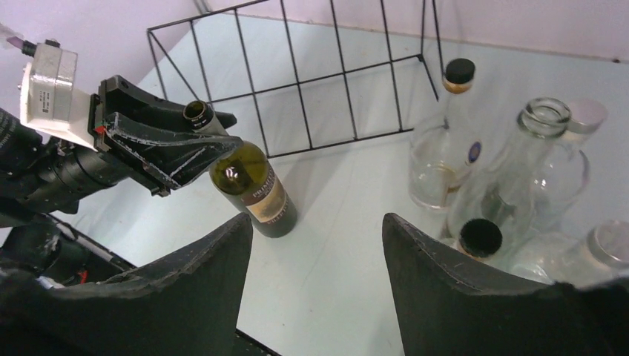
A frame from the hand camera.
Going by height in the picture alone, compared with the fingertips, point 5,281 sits lower.
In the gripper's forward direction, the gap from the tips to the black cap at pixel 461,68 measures 20.6 cm.
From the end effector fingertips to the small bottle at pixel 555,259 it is 26.7 cm.
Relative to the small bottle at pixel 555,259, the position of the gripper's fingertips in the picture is higher.
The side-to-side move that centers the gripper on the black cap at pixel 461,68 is 14.6 cm right.
